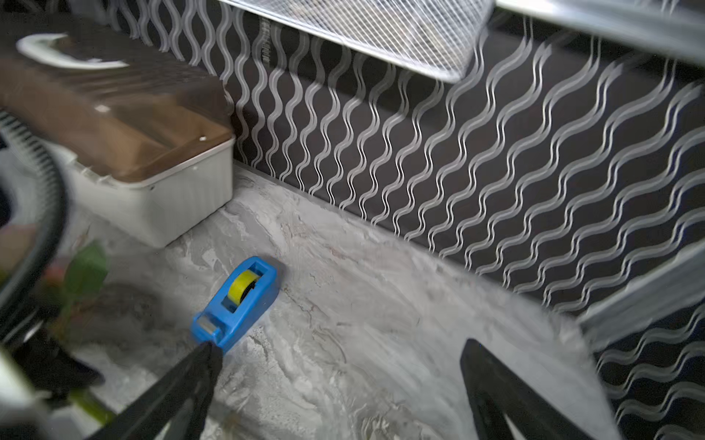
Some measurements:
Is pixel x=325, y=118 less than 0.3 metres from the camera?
no
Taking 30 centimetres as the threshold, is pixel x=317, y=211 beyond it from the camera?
yes
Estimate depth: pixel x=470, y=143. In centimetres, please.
Pixel x=470, y=143 sits about 43.2 centimetres away.
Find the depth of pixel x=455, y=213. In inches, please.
Somewhere near 19.8 inches.
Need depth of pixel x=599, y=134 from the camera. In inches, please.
Looks like 14.5 inches.
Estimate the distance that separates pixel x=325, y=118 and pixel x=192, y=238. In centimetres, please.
31.7 centimetres
